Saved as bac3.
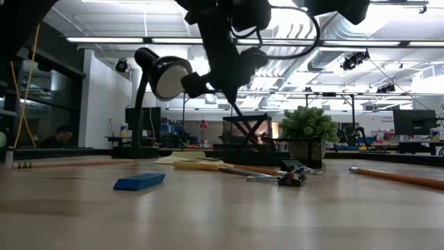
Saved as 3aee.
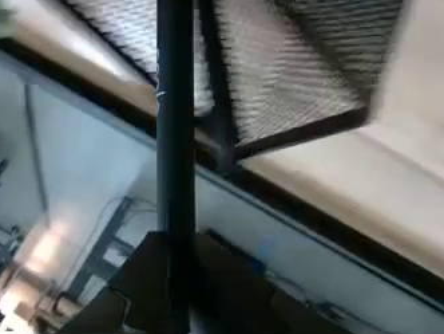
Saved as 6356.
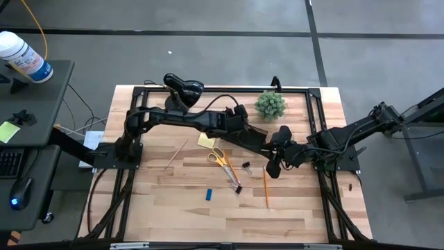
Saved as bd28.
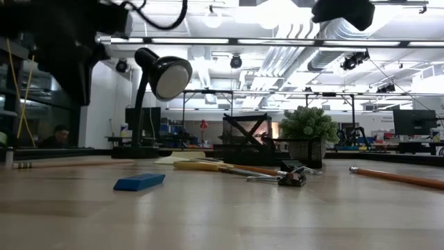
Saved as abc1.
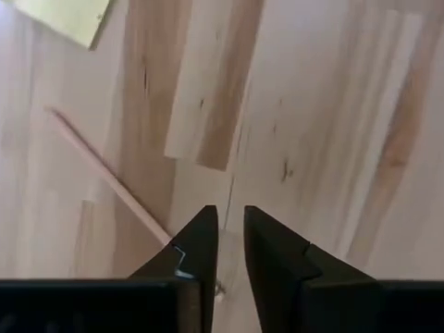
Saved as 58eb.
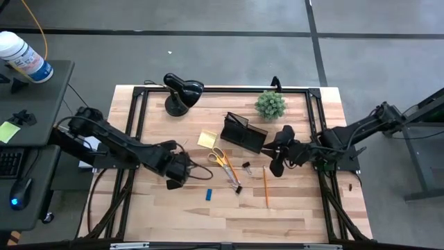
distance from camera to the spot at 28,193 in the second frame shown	12.3 ft
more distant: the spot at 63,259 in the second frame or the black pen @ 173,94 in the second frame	The spot at 63,259 in the second frame
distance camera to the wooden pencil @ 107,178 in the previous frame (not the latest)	0.7 ft
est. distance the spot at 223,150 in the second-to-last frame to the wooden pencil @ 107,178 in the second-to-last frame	0.3 ft
